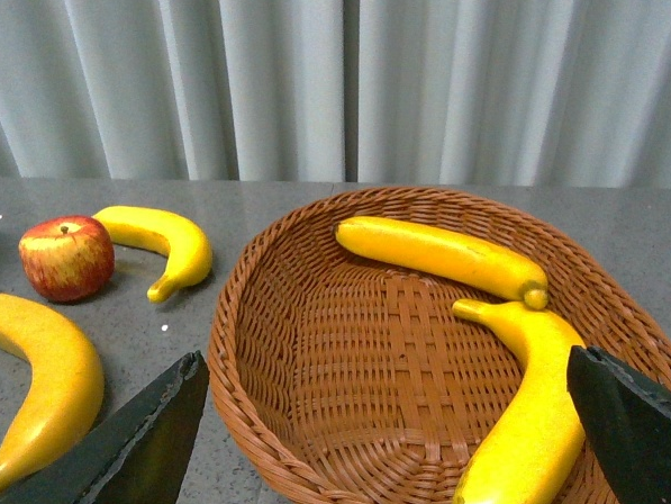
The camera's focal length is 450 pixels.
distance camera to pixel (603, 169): 65 centimeters.
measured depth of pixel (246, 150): 65 centimeters.
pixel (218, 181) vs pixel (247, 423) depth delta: 47 centimeters.
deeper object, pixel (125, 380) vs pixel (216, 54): Pixel (216, 54).
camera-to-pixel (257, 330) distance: 30 centimeters.
